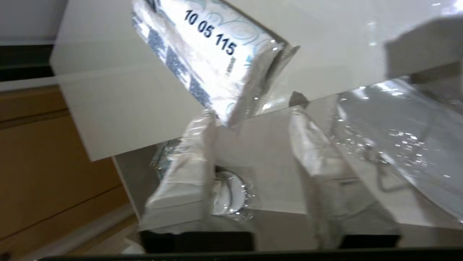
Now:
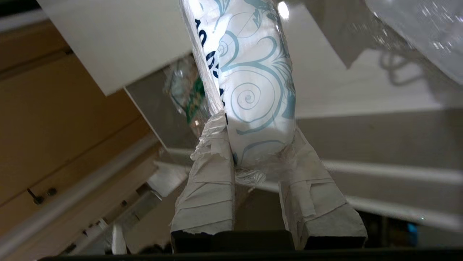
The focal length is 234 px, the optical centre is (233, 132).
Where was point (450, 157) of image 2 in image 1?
out of view
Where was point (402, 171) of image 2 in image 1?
out of view
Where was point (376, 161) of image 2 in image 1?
out of view
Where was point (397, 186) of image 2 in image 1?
out of view
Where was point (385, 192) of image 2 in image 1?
out of view
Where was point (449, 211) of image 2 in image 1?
out of view
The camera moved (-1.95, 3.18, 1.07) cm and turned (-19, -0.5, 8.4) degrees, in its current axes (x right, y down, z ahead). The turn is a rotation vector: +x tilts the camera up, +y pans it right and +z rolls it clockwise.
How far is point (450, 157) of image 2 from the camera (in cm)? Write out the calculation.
In image 1: out of view, so can't triangulate
Estimated depth ≈ 29.7 cm
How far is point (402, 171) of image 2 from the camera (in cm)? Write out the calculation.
In image 1: out of view, so can't triangulate
Estimated depth ≈ 31.6 cm
